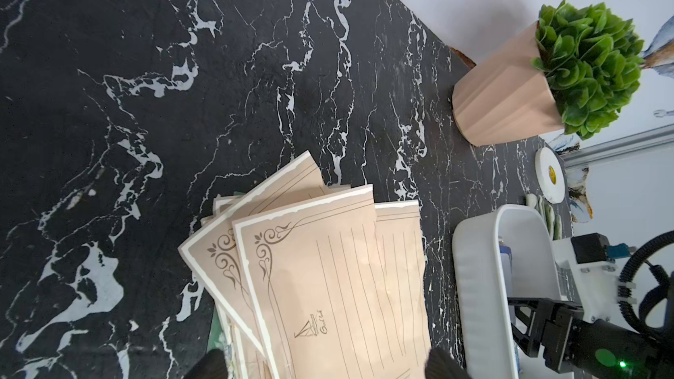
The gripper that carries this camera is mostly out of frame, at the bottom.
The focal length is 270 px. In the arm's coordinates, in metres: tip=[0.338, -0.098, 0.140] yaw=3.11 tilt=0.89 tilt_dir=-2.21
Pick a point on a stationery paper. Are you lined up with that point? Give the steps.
Stationery paper: at (308, 244)
Spot straight below the gripper: (234, 322)
Error right in the picture ≈ 0.050 m
Error up in the picture ≈ 0.052 m
Picture right, in the arm's axes = (cos(yaw), sin(yaw)) = (cos(3.11), sin(3.11)) = (-1.000, 0.032)
Picture up, in the arm's axes = (-sin(yaw), cos(yaw)) = (-0.032, -1.000)
Move = error right · picture right + error up · picture up = 0.050 · (-1.000, 0.032) + 0.052 · (-0.032, -1.000) = (-0.052, -0.050) m
Target = tip + move = (0.338, -0.098) + (-0.052, -0.050) = (0.286, -0.148) m
Distance to move = √((-0.052)² + (-0.050)²) = 0.072 m
Lined up (within 0.02 m)? 0.072 ≥ 0.02, so no
